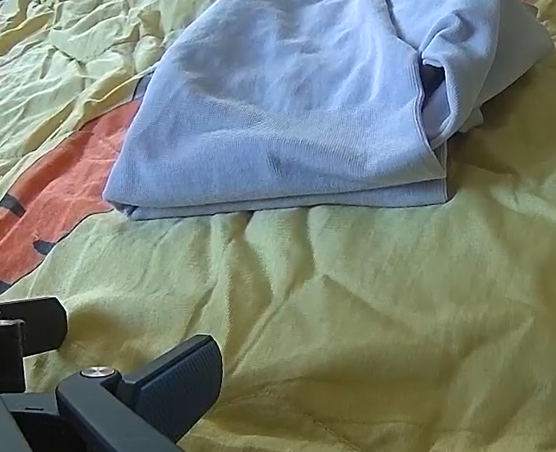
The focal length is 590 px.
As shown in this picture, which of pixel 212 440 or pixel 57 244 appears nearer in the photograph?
pixel 212 440

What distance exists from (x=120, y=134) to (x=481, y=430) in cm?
25.5

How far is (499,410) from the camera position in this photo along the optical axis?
0.469 ft

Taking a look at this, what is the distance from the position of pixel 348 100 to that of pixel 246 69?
0.206 ft

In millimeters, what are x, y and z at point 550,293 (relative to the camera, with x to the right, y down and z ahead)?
(82, 21, 167)

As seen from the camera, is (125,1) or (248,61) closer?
(248,61)

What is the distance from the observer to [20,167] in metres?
0.319

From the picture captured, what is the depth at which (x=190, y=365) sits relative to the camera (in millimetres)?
121

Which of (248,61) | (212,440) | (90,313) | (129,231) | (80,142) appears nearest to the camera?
(212,440)

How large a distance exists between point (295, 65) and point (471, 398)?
0.596ft

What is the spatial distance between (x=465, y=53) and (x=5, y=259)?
21.6 centimetres

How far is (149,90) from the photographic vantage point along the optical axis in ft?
0.887

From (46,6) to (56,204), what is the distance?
42.0cm

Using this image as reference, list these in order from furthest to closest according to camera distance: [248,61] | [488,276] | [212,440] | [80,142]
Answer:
[80,142] → [248,61] → [488,276] → [212,440]

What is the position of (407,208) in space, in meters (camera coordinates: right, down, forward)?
(0.047, -0.007, 0.216)

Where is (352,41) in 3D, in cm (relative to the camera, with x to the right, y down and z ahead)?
(3.5, -9.1, 28.2)

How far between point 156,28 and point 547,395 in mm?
398

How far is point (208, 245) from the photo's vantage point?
22.7cm

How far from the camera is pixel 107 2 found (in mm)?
563

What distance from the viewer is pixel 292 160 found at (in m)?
0.217

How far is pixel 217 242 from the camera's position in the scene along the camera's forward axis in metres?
0.227

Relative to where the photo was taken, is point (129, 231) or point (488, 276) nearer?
point (488, 276)

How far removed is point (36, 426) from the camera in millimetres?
85
